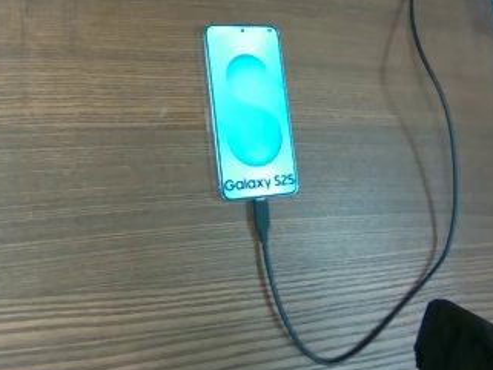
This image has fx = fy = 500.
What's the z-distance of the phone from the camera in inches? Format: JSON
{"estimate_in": 16.5}
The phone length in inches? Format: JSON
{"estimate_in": 5.7}
